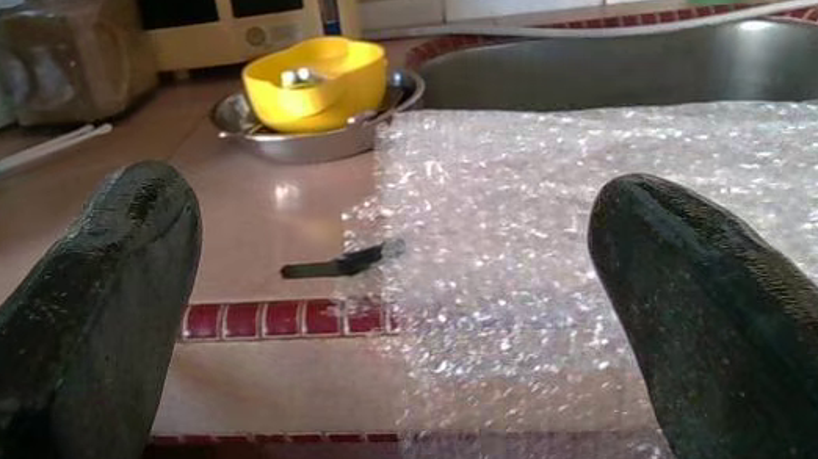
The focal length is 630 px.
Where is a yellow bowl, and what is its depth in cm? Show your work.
Location: (295, 115)
Edges: (249, 100), (387, 69)
Size in the image = √((387 - 249)² + (100 - 69)²) = 141 px
True size ≈ 10.3 cm
Distance = focal length · true size / size in the image = 630 · 10.3 / 141 = 46.0 cm
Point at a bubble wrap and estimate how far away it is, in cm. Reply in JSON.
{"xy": [538, 451], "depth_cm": 30.7}
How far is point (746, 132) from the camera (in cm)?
33.7
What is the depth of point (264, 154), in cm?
44.8
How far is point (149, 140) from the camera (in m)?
0.535
